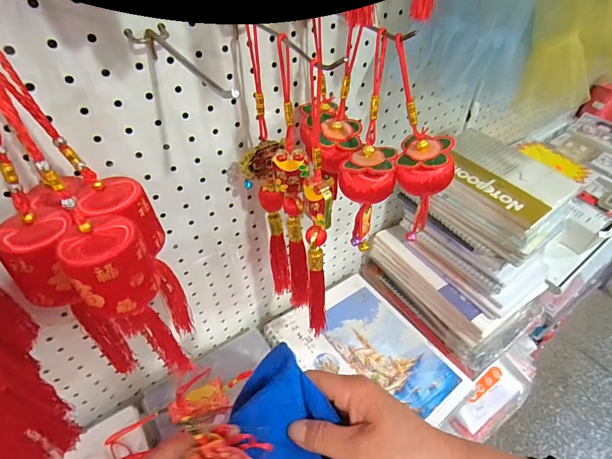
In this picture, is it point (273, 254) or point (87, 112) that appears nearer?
point (87, 112)

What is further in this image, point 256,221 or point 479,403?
point 479,403

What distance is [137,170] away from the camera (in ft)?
1.181

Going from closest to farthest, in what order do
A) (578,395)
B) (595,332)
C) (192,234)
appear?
(192,234), (578,395), (595,332)

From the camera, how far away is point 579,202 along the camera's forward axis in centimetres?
70.8

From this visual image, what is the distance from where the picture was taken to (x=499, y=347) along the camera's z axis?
598mm

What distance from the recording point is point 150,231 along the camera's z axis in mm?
305

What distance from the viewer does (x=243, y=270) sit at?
1.785 feet

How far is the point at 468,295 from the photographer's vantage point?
1.896 feet

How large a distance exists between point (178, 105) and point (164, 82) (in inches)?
0.91

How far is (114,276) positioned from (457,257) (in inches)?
19.50

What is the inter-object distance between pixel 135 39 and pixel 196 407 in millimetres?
433

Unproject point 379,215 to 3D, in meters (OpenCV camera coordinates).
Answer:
(0.140, -0.026, 0.683)

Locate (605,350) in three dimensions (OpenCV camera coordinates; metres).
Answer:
(1.202, 0.483, 1.374)

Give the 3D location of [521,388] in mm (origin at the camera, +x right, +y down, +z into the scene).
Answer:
(483, 356, 785)

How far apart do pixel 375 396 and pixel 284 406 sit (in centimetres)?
7.0

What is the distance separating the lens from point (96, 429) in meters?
0.498

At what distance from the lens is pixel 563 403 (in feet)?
4.090

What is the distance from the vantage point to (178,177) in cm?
38.7

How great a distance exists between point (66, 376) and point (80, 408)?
3.10 inches

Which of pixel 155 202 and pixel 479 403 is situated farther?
pixel 479 403

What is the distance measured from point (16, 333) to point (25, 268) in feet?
0.381

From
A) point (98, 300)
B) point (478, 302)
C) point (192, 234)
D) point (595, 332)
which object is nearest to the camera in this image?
point (98, 300)
